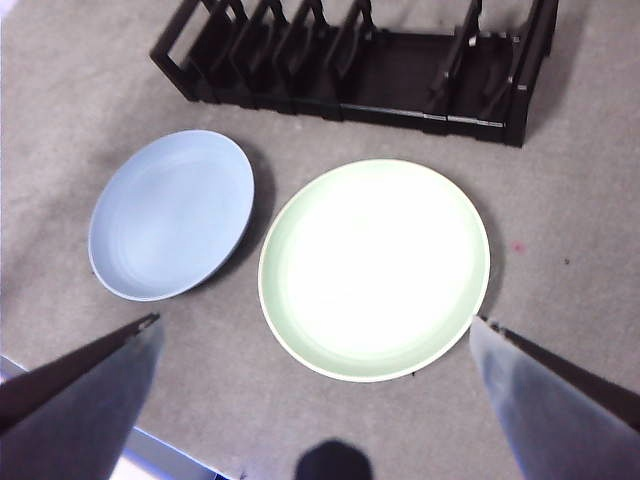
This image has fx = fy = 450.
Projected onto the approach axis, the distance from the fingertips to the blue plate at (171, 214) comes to 35.9 cm.
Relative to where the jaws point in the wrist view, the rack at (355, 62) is 7.3 cm up.
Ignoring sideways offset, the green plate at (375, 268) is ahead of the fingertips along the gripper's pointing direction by 25.2 cm.
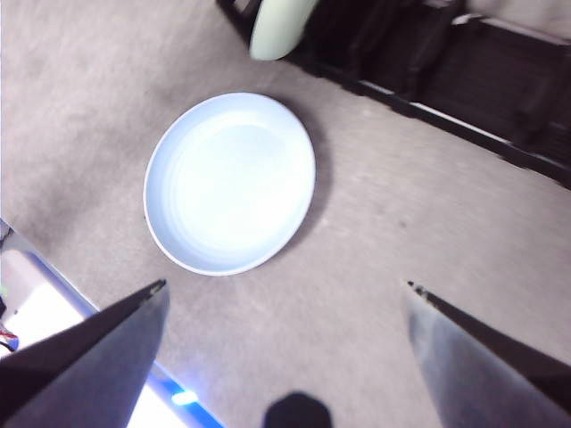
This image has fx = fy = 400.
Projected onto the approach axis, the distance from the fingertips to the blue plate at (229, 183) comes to 30.9 cm.
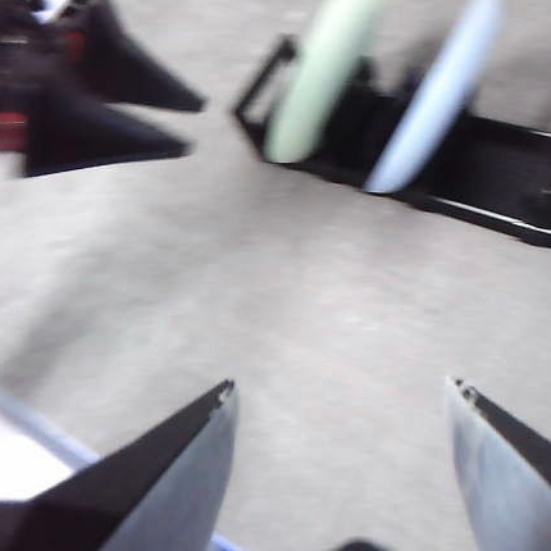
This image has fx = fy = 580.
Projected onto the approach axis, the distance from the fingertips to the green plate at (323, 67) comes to 38.7 cm.
